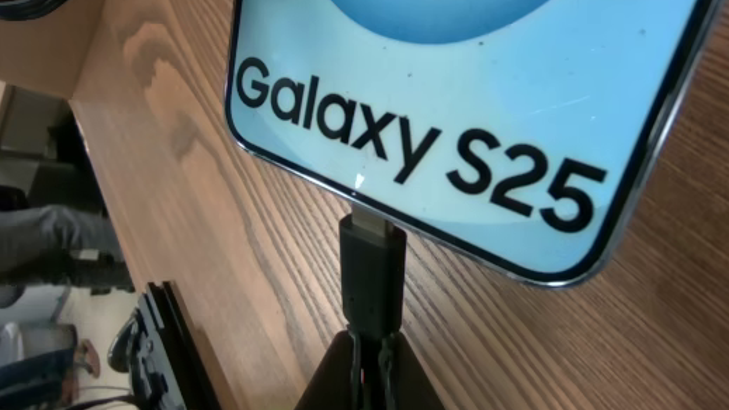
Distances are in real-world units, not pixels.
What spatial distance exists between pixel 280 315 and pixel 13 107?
1.75 meters

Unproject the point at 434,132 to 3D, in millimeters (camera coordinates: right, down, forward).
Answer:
(10, -10, 62)

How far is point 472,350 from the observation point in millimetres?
215

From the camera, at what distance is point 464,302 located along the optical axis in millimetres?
219

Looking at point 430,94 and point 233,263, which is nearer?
point 430,94

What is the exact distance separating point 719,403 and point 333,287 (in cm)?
18.6

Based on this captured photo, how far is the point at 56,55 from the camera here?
57.5 cm

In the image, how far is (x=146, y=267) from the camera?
0.44 metres

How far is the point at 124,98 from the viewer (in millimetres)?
503

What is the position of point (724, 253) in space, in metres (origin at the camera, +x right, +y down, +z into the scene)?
(0.124, 0.017, 0.155)

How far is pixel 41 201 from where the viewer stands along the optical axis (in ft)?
5.87

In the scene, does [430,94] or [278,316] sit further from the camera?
[278,316]

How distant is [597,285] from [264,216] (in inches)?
8.60

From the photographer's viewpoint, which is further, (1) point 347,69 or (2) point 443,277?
(2) point 443,277

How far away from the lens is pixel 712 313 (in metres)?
0.16

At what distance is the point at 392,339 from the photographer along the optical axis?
86 millimetres

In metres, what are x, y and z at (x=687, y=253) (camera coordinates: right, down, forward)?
(0.116, 0.017, 0.161)

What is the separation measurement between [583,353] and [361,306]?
5.33 inches

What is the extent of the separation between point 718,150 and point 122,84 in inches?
21.34

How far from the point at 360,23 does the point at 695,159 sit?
15.4cm

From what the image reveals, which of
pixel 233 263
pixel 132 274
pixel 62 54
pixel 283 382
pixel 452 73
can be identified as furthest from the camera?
pixel 62 54

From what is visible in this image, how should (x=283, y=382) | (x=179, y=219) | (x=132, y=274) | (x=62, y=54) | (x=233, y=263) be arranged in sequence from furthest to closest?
(x=62, y=54)
(x=132, y=274)
(x=179, y=219)
(x=233, y=263)
(x=283, y=382)

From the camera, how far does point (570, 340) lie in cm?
18.6
